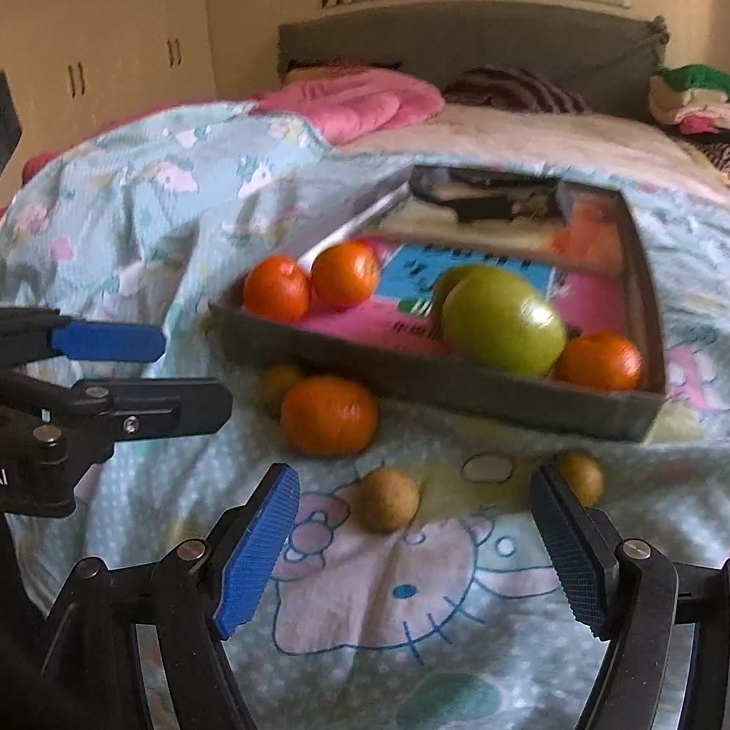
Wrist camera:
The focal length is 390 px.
Input: If the orange at (328, 415) and the large green fruit at (497, 323) are sorted by x with reverse=True, which ends up last, the large green fruit at (497, 323) or the orange at (328, 415)?
Output: the orange
Input: Pushing the large green fruit at (497, 323) in a straight line until it touches the orange at (328, 415): which way does the large green fruit at (497, 323) travel in the camera's view, left or right?
Output: left
